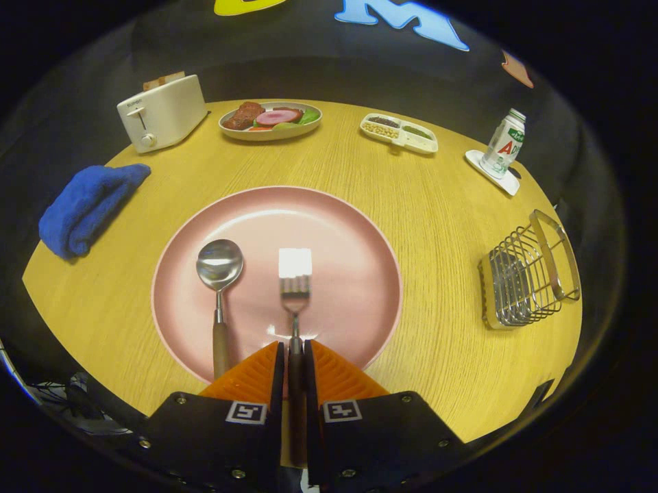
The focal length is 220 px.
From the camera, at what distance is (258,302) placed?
0.168 m

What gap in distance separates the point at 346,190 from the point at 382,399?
251 mm

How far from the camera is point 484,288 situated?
0.201 meters

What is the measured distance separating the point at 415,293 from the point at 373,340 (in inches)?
2.81

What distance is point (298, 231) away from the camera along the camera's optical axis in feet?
0.683

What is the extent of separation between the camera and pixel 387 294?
0.555ft

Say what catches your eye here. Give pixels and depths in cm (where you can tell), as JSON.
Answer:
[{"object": "pink plate", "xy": [359, 274], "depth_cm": 18.9}, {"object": "spoon", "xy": [220, 274], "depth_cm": 16.8}, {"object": "wire cutlery holder", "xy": [528, 278]}, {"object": "fork", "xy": [294, 292], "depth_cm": 17.4}]

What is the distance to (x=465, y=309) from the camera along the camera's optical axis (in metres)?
0.189

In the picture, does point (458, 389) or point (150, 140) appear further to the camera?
point (150, 140)

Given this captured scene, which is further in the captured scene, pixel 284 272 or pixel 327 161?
pixel 327 161

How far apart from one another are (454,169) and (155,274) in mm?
470

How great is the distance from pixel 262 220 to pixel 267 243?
0.030 m

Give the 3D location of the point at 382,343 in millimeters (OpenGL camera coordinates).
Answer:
(39, -76, -140)

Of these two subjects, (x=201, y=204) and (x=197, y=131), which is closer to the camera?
(x=201, y=204)

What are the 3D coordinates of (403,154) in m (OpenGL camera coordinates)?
(0.136, 0.185, -0.353)

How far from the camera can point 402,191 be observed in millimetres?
284

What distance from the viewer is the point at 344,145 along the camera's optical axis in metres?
0.349

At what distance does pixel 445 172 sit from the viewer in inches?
13.22
